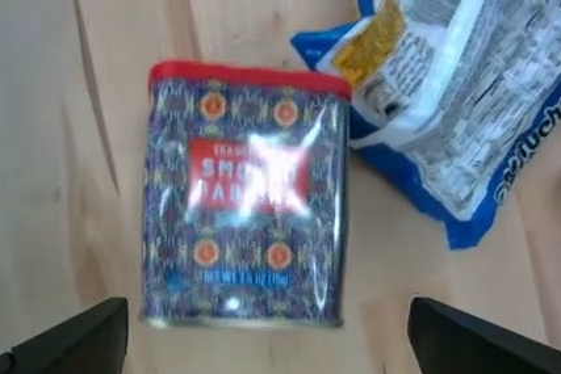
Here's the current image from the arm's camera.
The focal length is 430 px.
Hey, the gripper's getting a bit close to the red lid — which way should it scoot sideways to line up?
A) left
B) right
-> A) left
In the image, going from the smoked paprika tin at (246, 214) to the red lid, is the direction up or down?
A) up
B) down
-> A) up
